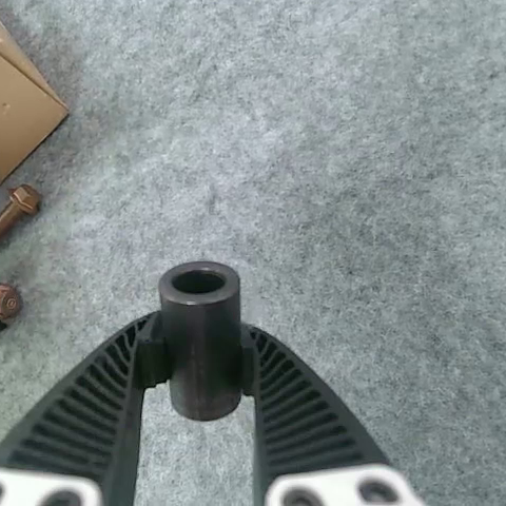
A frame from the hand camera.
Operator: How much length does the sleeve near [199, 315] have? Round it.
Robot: About 4 centimeters.
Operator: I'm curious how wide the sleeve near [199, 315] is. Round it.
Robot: Roughly 2 centimeters.
